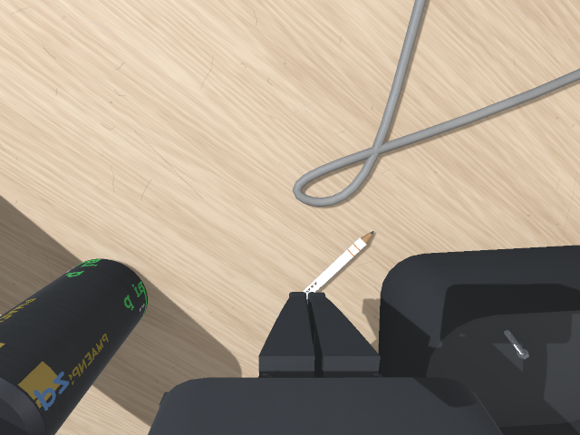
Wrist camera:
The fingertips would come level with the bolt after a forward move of 3 in.
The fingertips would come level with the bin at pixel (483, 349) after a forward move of 3 in.
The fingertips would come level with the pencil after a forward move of 3 in.
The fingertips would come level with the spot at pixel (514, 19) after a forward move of 4 in.
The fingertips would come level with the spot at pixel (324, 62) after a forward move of 4 in.
